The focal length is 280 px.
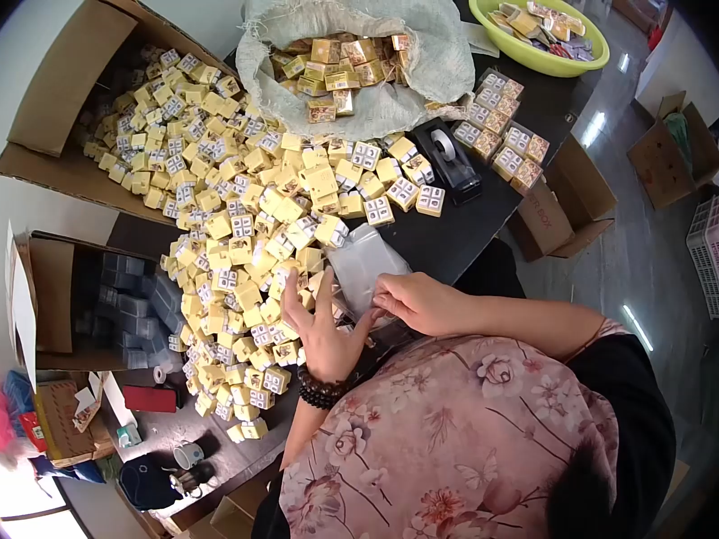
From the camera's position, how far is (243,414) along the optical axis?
50.6 cm

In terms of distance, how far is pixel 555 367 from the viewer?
202 mm

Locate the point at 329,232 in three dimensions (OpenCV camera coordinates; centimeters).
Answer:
(-4.9, -6.0, 44.9)

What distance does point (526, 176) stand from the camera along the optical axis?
0.385 m

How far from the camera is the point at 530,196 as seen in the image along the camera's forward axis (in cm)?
74.6

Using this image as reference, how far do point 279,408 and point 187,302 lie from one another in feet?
1.035

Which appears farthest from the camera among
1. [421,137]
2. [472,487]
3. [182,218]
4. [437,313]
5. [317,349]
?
[182,218]

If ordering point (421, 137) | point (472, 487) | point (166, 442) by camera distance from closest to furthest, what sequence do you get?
1. point (472, 487)
2. point (421, 137)
3. point (166, 442)

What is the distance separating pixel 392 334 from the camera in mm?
479

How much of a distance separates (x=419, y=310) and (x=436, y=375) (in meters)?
0.076

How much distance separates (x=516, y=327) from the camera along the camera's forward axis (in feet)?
0.919

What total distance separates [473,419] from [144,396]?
0.840 metres

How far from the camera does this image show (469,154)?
0.452 metres

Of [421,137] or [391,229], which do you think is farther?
[391,229]

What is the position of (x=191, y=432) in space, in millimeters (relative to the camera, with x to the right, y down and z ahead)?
(-504, 496, 610)

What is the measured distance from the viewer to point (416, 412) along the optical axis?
23.5cm

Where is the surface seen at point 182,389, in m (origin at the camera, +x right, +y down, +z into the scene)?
(-0.516, 0.353, 0.629)

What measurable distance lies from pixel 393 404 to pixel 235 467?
0.624m

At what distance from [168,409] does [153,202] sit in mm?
583

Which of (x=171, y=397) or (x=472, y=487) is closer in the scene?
(x=472, y=487)

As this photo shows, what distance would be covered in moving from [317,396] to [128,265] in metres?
0.661

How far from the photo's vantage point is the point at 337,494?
18.5 cm
